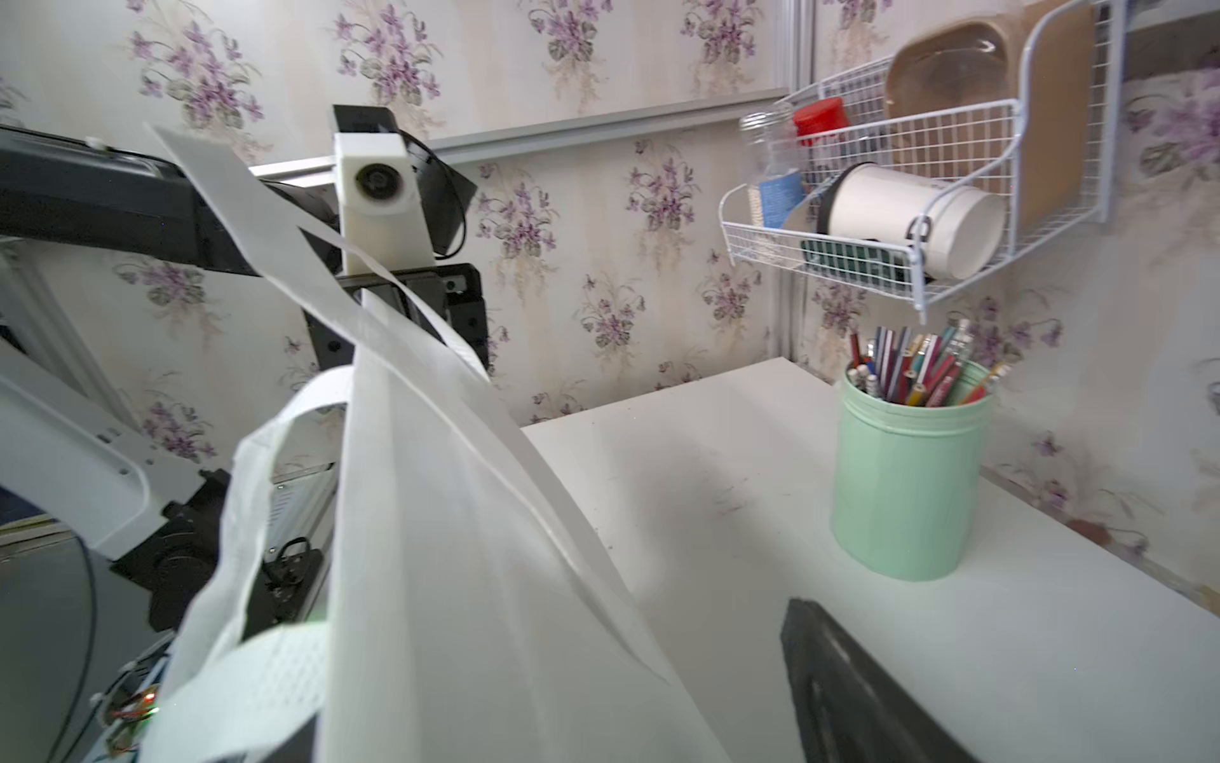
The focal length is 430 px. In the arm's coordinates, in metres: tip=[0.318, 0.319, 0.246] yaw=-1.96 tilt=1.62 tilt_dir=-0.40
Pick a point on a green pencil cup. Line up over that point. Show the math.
Green pencil cup: at (908, 482)
Where the gripper would land: below the image
Gap right in the image ≈ 0.205 m
Gap up in the image ≈ 0.206 m
Image right, in the arm's axes = (cos(yaw), sin(yaw)) = (cos(-1.96), sin(-1.96)) = (-0.379, -0.925)
Image up, in the arm's axes = (-sin(yaw), cos(yaw)) = (0.925, -0.379)
Move = gap right × image right + gap up × image up = 0.205 × (-0.379, -0.925) + 0.206 × (0.925, -0.379) = (0.113, -0.268) m
Goal = tip + move = (0.318, 0.319) + (0.113, -0.268) = (0.431, 0.051) m
Length of the move = √(0.113² + (-0.268)²) = 0.291 m
Lined up to begin with (within 0.02 m)? 0.291 ≥ 0.02, so no
